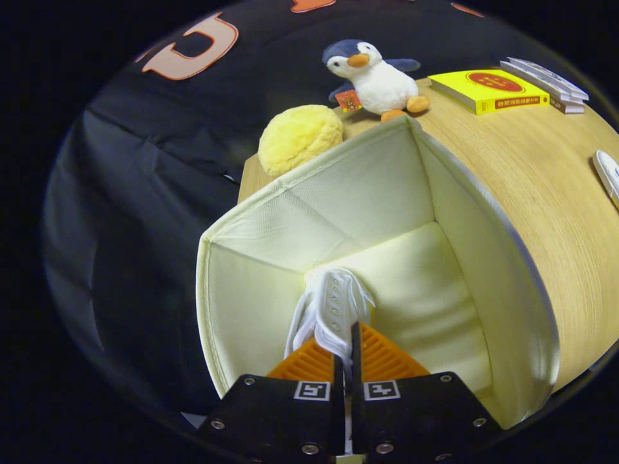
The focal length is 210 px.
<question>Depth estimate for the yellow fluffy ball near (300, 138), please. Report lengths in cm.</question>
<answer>28.9 centimeters</answer>
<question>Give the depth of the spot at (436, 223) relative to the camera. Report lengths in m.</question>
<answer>0.202 meters</answer>
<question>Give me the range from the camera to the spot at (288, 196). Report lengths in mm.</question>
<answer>145 millimeters</answer>
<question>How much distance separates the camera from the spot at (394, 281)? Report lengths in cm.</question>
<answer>21.0 centimeters</answer>
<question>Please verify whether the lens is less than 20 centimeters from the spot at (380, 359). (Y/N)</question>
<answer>Y</answer>
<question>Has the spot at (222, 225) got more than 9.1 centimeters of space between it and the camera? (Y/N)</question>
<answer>Y</answer>
